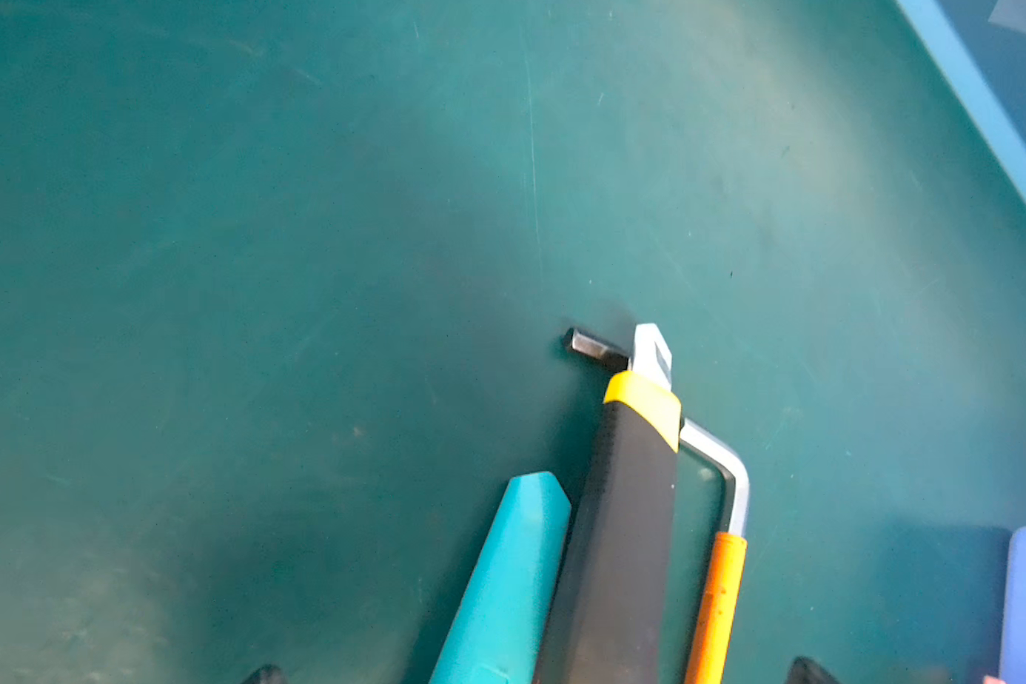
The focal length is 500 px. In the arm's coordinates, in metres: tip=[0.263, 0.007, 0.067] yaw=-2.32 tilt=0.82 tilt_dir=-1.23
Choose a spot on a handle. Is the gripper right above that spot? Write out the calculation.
Handle: pixel (728, 551)
Where the gripper would land: (443, 621)
Gap right in the image ≈ 0.105 m
Gap up in the image ≈ 0.015 m
Image right, in the arm's axes = (cos(yaw), sin(yaw)) = (cos(-2.32), sin(-2.32)) = (-0.681, -0.732)
Image up, in the arm's axes = (-sin(yaw), cos(yaw)) = (0.732, -0.681)
Move = gap right × image right + gap up × image up = 0.105 × (-0.681, -0.732) + 0.015 × (0.732, -0.681) = (-0.061, -0.087) m
New position = tip + move = (0.263, 0.007) + (-0.061, -0.087) = (0.202, -0.080) m
Length of the move = √((-0.061)² + (-0.087)²) = 0.106 m
Lined up (within 0.02 m)? 0.106 ≥ 0.02, so no
